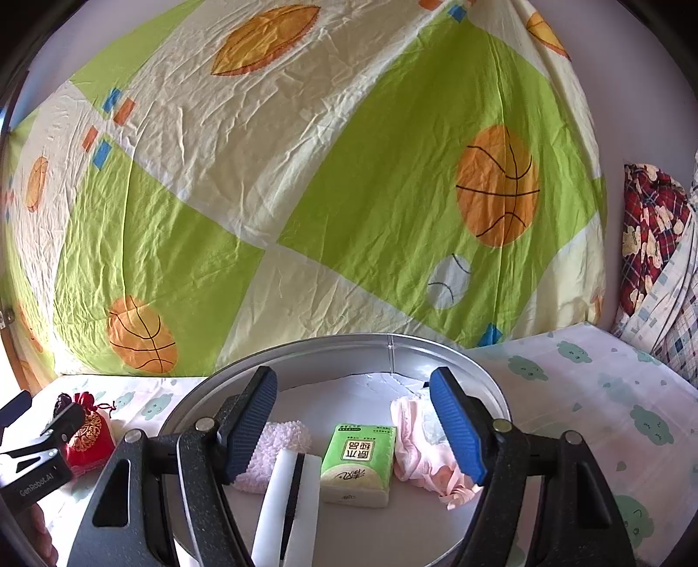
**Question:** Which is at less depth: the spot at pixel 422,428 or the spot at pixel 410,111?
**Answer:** Of the spot at pixel 422,428 and the spot at pixel 410,111, the one in front from the camera's view is the spot at pixel 422,428.

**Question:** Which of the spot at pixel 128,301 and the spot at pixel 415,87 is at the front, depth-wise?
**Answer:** Between the spot at pixel 128,301 and the spot at pixel 415,87, the lens is nearest to the spot at pixel 415,87.

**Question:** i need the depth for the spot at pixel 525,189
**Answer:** The estimated depth of the spot at pixel 525,189 from the camera is 28.5 centimeters.

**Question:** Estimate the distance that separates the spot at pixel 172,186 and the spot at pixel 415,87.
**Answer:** The Euclidean distance from the spot at pixel 172,186 to the spot at pixel 415,87 measures 32.0 centimeters.

